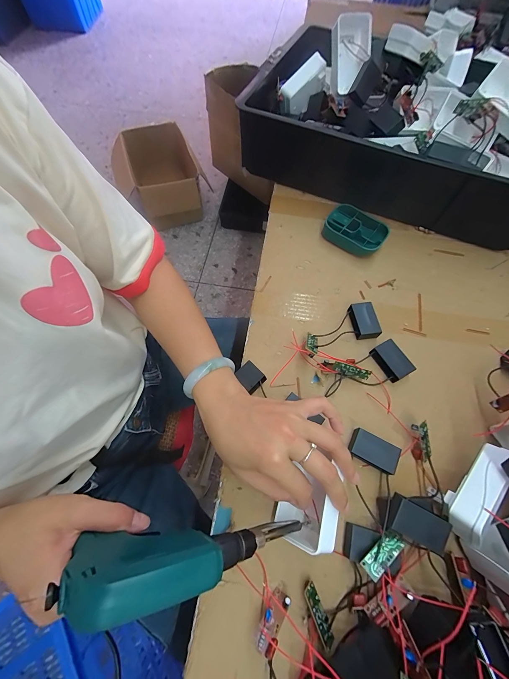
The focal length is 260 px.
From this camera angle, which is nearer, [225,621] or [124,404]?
[225,621]

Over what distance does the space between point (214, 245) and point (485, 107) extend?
46.07 inches

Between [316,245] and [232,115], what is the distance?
110.3 centimetres

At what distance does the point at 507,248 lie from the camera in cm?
41.3

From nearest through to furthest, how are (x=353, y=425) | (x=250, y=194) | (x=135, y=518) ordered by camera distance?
(x=135, y=518) < (x=353, y=425) < (x=250, y=194)

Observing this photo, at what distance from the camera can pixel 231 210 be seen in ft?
4.52

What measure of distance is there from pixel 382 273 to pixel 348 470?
0.958ft

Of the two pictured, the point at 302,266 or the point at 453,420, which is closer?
the point at 453,420

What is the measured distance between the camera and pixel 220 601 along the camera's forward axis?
0.787 ft

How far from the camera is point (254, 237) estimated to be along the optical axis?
140.6 centimetres

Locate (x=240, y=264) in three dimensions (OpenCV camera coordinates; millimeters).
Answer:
(-70, -378, 1341)

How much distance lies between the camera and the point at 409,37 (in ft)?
1.18

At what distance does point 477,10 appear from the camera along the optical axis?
0.80 meters

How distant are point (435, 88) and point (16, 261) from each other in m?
0.59

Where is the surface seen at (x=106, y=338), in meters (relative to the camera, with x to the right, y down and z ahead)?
(-0.140, -0.001, 0.250)

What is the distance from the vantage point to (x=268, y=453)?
0.21 meters

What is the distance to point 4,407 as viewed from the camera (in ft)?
0.65

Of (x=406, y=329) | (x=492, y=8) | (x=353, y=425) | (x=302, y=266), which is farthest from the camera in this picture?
(x=492, y=8)

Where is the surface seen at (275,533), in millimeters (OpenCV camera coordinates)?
(18, 170, 230)

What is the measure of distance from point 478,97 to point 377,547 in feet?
1.87

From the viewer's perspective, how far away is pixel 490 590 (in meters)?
0.23

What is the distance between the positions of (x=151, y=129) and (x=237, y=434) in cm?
185.7

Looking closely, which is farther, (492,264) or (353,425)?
(492,264)
